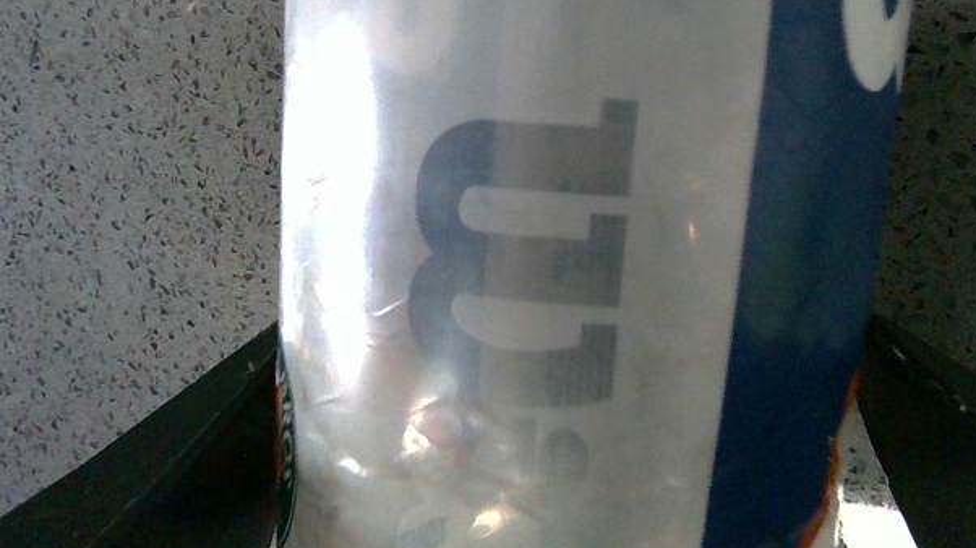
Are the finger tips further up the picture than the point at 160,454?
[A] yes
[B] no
[A]

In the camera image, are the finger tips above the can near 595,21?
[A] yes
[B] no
[B]

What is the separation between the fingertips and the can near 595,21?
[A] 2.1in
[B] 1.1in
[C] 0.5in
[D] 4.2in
[A]

